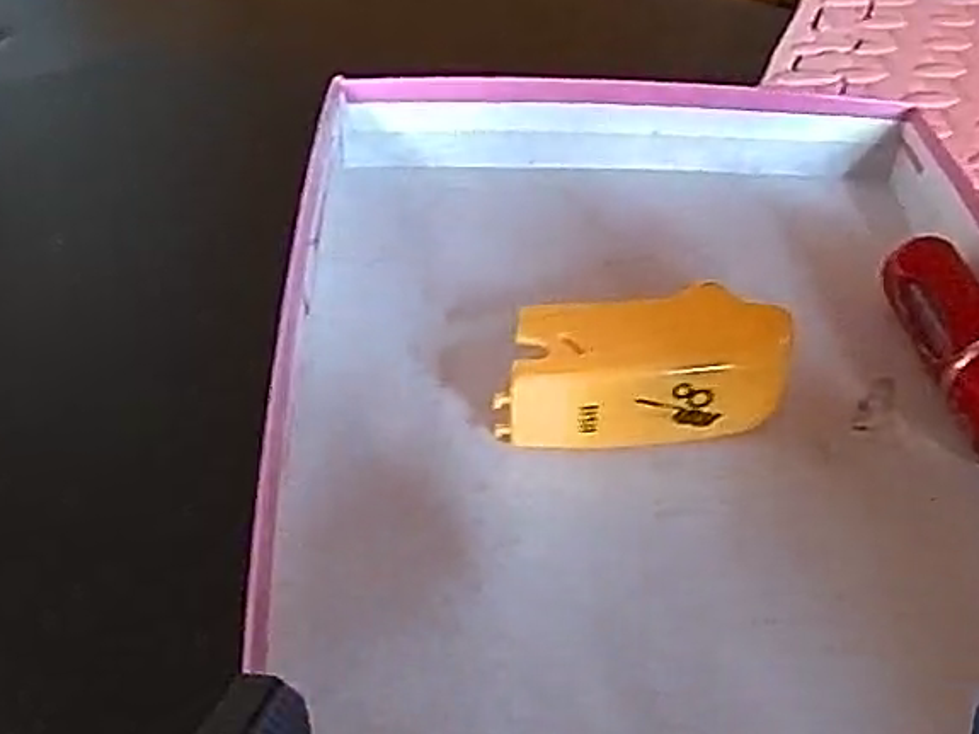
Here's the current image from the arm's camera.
Q1. Is the yellow block-shaped toy less than 6 centimetres in width? Return a boolean.
A1. true

Q2. Horizontally speaking, does the yellow block-shaped toy need to move left or right to be in the middle of the image?
A2. left

